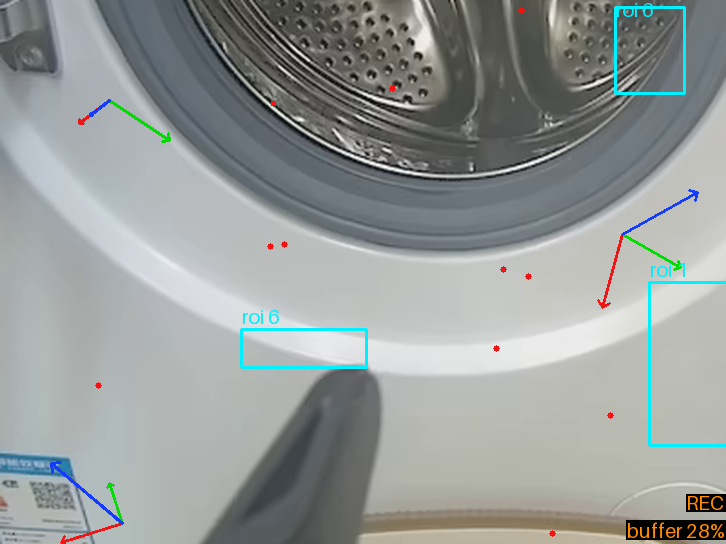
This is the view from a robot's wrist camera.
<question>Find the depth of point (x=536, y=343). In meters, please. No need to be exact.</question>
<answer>0.54 meters</answer>
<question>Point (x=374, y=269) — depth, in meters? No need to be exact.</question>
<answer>0.54 meters</answer>
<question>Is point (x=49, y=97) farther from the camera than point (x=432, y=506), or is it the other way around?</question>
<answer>point (x=432, y=506)</answer>
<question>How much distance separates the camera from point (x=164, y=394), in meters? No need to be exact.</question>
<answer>0.58 meters</answer>
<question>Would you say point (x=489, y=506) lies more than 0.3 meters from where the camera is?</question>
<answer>yes</answer>
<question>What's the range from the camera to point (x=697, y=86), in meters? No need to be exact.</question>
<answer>0.45 meters</answer>
